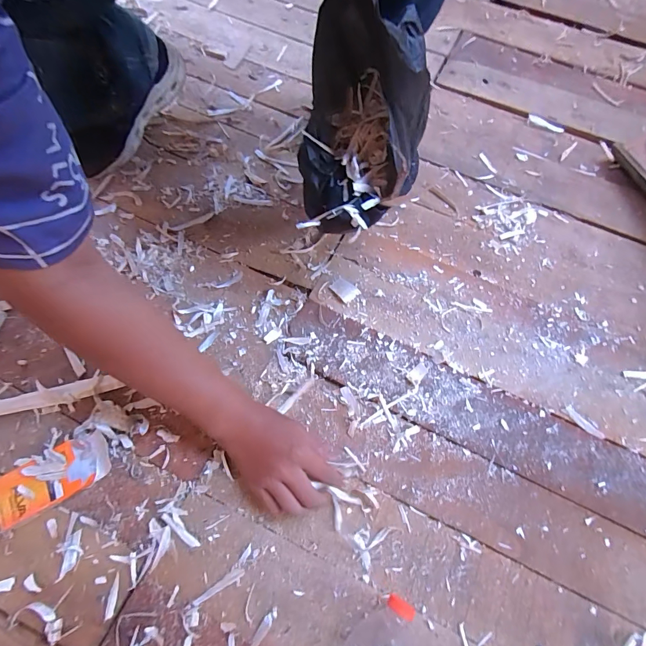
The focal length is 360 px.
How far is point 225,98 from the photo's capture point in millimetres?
647

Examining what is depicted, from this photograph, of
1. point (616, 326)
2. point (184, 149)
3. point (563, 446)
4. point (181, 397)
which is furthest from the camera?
point (184, 149)

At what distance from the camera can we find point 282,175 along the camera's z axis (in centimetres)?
58.1

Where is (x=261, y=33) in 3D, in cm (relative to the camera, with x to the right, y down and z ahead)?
(-11.6, -55.8, 70.7)

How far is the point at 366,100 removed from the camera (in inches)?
16.07

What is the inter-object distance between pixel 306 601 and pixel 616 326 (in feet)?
1.71

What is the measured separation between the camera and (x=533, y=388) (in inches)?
17.50

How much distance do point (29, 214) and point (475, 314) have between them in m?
0.47

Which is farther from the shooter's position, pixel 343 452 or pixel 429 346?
pixel 429 346

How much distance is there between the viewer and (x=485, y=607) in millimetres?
363

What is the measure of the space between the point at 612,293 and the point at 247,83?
69.7 cm

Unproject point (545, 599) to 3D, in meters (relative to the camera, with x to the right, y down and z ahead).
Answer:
(0.236, 0.293, 0.365)

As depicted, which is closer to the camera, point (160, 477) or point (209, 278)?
point (160, 477)

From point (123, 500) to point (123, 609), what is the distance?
0.10 m

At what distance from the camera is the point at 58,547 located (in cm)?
39.4

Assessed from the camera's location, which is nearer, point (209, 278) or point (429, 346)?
point (429, 346)

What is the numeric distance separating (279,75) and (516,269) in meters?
0.55

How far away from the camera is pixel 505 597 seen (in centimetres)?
36.7

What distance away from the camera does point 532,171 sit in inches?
22.48

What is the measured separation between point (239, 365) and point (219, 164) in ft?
1.10

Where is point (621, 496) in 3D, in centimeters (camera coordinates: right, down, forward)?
(34.9, 20.2, 39.7)

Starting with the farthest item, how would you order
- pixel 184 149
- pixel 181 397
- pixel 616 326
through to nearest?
1. pixel 184 149
2. pixel 616 326
3. pixel 181 397

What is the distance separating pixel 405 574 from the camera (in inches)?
14.83
